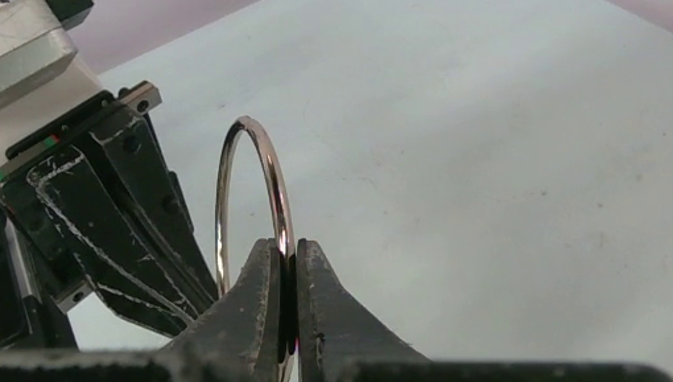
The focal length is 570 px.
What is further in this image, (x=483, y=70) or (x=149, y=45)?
(x=149, y=45)

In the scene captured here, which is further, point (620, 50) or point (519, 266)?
point (620, 50)

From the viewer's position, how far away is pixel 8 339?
0.478m

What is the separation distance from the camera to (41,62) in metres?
0.180

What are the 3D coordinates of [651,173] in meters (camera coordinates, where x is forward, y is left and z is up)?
(0.538, -0.286, 0.016)

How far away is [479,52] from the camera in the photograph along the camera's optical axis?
26.50 inches

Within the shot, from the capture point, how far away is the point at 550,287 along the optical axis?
0.474 m

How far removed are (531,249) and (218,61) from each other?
1.458 feet

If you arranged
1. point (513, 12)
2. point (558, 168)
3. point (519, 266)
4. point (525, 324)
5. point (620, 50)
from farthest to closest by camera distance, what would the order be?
point (513, 12) → point (620, 50) → point (558, 168) → point (519, 266) → point (525, 324)

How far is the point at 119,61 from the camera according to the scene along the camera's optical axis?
0.815 metres

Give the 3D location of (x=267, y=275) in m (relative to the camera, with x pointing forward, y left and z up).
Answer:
(0.112, 0.014, -0.017)

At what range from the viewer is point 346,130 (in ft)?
2.019

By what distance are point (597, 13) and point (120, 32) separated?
62.6 cm

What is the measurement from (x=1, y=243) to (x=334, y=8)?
499mm

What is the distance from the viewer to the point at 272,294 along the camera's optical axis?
0.103 m

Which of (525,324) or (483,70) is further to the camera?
(483,70)

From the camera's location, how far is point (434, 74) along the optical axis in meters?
0.657

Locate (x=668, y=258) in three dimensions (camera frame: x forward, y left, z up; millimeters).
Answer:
(481, -269, -55)

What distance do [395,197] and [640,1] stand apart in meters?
0.398

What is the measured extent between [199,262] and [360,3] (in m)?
0.600

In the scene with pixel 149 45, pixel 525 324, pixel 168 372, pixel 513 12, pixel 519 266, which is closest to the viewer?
pixel 168 372

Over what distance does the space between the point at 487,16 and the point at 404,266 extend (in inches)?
14.85

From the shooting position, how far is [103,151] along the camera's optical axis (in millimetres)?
213
